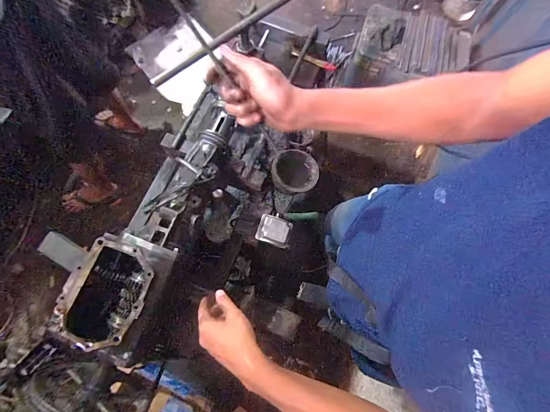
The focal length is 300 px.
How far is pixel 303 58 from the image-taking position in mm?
915

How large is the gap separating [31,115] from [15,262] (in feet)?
2.16

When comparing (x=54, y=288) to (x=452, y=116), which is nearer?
(x=452, y=116)

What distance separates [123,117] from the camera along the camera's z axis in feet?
4.97

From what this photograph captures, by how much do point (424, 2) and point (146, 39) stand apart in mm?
1628

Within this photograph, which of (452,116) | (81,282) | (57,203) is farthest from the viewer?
(57,203)

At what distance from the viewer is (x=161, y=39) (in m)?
1.70

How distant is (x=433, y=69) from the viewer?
1.25 metres

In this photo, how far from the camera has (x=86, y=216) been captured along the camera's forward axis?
1.49m

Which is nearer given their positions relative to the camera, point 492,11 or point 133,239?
point 133,239

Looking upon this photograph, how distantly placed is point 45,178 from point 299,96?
149.8cm

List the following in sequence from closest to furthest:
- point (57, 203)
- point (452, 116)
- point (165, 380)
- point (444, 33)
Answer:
point (452, 116) < point (165, 380) < point (444, 33) < point (57, 203)

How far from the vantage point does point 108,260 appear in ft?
2.01

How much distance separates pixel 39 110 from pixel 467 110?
1615mm

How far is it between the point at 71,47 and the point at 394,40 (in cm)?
147.1

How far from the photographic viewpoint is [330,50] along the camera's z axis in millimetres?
1647

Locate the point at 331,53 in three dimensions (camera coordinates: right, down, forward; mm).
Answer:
(316, -857, 1655)

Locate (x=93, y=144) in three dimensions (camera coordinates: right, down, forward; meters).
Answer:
(-0.895, -0.301, 1.458)

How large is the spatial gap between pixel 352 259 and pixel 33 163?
152.0 centimetres

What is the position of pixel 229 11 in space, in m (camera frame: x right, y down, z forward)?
(-0.280, -1.204, 1.824)

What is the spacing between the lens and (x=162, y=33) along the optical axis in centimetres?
168.9

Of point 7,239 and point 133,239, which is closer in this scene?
point 133,239

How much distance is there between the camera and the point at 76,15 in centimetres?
136.3
